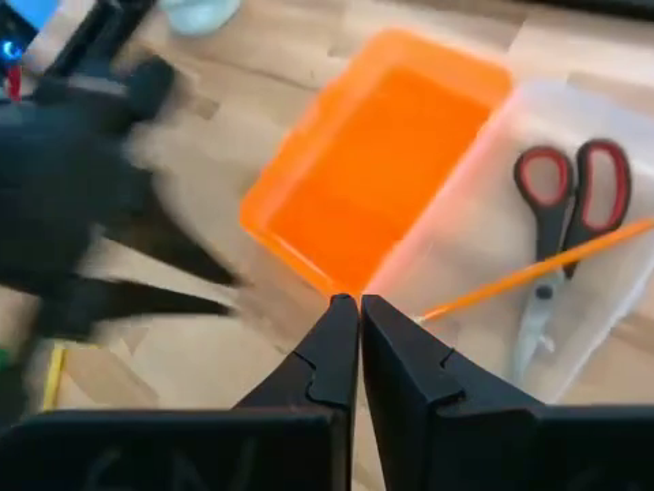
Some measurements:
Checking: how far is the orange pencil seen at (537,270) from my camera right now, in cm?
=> Around 30.2 centimeters.
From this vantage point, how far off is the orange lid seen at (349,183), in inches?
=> Maybe 15.1 inches.
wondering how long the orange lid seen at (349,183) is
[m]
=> Probably 0.225 meters.
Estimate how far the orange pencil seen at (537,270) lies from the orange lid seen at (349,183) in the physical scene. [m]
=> Somewhere around 0.165 meters.
